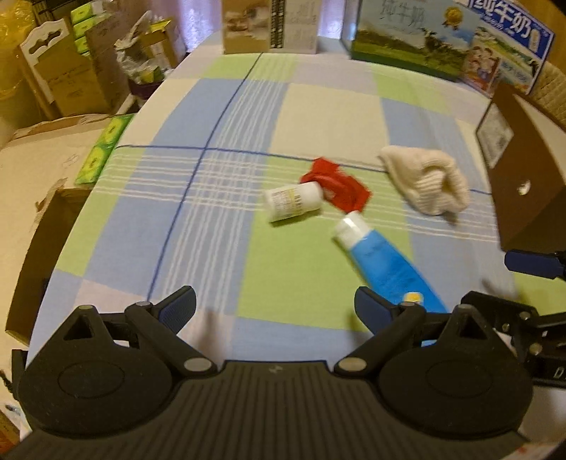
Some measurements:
[request] Please estimate the real-world length of the bottle located at (293,200), taking its longest visible dimension.
[reply] 0.05 m
[request] Does the bottle located at (293,200) fit in 0.01 m of space side to side?
[reply] nope
[request] how far is it the cream knitted sock located at (429,178) to the bottle located at (293,200)
[reply] 0.13 m
